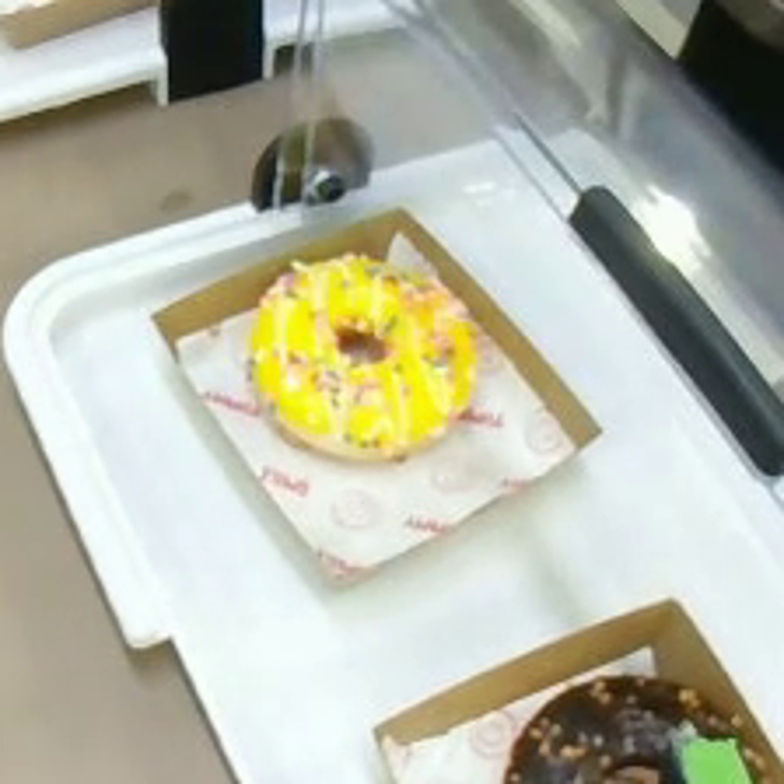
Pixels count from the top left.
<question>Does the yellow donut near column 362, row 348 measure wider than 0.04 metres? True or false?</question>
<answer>True</answer>
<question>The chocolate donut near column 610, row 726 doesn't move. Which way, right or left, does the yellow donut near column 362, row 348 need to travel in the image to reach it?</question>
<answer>right</answer>
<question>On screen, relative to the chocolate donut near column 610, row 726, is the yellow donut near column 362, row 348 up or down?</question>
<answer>up</answer>
